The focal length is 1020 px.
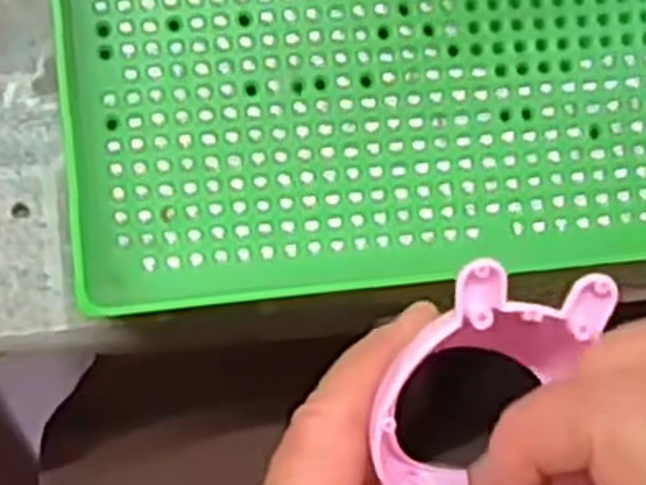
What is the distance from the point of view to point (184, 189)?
29.9 cm

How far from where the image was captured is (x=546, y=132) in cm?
31.8

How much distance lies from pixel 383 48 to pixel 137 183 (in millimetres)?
85

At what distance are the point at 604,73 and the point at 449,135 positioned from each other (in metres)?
0.054

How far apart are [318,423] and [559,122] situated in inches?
5.20

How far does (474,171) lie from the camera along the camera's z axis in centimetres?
31.2

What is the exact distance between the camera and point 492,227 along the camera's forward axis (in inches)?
12.33

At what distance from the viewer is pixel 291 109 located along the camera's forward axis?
305 mm

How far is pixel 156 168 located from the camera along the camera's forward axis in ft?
0.979

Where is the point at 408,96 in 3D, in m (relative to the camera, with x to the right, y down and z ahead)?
(0.026, -0.044, 0.310)

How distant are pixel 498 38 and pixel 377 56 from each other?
0.039 metres

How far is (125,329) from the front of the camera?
0.303 m

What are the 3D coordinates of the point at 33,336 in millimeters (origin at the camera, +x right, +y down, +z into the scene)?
(-86, 28, 298)

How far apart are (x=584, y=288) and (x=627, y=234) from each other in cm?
9.0

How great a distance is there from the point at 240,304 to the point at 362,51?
0.280 feet

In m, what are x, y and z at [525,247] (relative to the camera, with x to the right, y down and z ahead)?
(0.062, 0.001, 0.316)

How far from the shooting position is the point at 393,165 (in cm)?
30.9

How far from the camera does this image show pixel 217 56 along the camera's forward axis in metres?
0.302
